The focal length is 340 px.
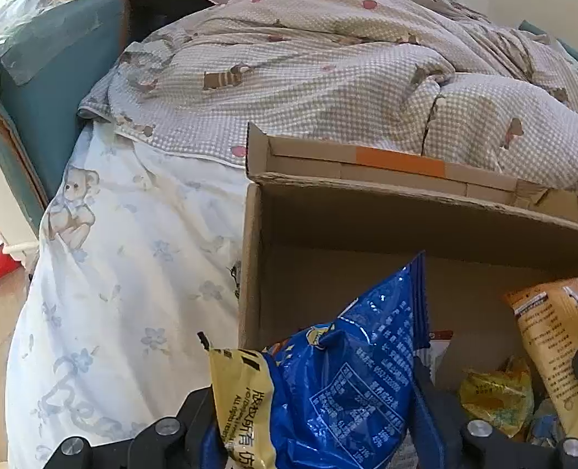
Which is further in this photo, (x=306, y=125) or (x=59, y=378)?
(x=306, y=125)

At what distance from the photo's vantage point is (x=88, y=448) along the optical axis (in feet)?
0.21

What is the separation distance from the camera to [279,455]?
2.99 inches

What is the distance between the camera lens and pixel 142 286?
28.8 centimetres

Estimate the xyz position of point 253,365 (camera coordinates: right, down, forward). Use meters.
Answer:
(-0.010, 0.036, 0.089)

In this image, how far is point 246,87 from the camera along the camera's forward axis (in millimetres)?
472

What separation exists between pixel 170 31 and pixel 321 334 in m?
0.71

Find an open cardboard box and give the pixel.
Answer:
(259, 276)

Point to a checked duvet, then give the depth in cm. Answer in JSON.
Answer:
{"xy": [375, 67], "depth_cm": 41.2}

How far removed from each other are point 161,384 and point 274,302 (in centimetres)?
11.2

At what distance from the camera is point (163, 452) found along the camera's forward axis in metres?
0.06

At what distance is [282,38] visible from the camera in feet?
1.63

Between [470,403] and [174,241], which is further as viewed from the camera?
[174,241]

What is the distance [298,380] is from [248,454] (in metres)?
0.03

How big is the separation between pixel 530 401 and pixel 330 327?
0.19m

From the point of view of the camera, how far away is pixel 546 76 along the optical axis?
1.420 feet

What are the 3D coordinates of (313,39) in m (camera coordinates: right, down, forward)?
(0.032, -0.320, 0.488)

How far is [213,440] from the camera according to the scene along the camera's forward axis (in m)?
0.07
